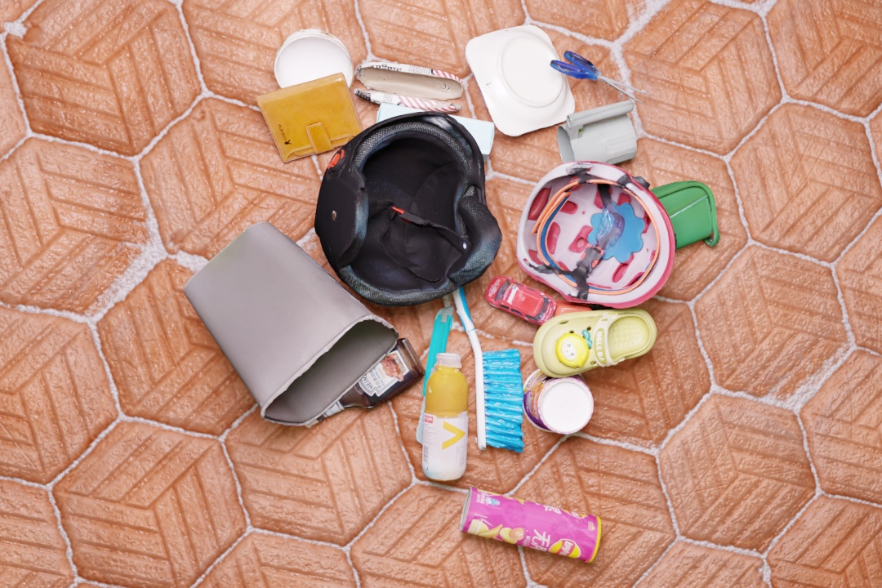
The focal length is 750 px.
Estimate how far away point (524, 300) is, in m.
1.123
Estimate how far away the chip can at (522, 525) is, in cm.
115.9
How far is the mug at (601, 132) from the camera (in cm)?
114.7
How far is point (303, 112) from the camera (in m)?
1.103
